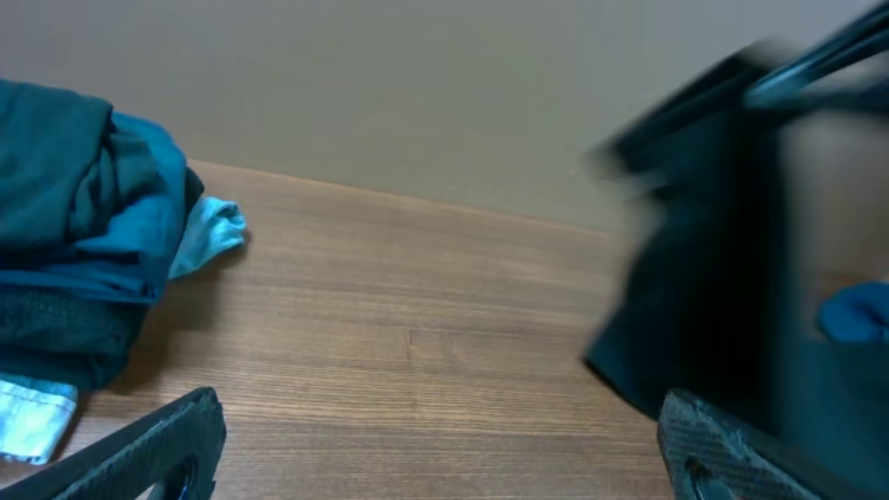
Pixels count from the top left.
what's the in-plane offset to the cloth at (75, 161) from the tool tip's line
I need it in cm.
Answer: Left: 22.7 cm, then up: 0.1 cm.
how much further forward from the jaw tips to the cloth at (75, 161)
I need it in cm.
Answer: Approx. 19.9 cm.
